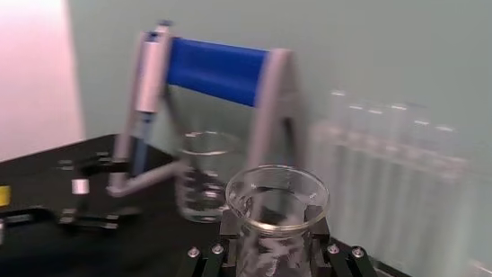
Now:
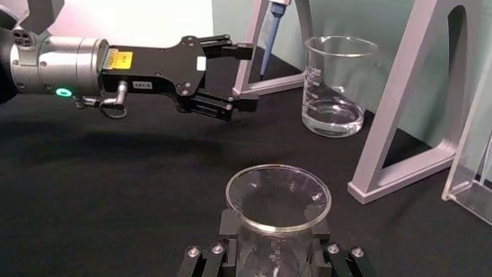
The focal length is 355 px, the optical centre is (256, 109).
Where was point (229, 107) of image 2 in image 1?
[113, 226]
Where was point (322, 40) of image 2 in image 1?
[193, 135]
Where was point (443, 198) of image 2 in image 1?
hidden
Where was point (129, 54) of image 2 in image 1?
[3, 189]
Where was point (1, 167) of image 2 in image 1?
out of view
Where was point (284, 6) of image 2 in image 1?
[153, 114]
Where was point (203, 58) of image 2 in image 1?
[82, 180]
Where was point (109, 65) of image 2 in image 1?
out of view
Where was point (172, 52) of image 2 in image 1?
[47, 178]
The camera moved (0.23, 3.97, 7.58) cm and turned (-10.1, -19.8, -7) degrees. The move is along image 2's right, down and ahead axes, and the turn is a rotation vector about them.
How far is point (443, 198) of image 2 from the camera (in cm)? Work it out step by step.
Same point in image 1: hidden, so can't triangulate
Depth ≈ 36.4 cm
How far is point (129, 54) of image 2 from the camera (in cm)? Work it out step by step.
Same point in image 1: (3, 189)
Lens distortion: small
With the camera's turn undone = (3, 189) rotated by (10.1, 19.8, 7) degrees = (156, 98)
Parallax in y = 98 - 54 = 44 px
Pixels from centre = 98 - 109 = -11 px
Depth = (focal length × move down - pixels from centre × move ahead) / parallax = (355 × 3.97 - (-11) × 7.58) / 44 = (1409.35 - (-83.38)) / 44 = 1492.73 / 44 = 33.9 cm
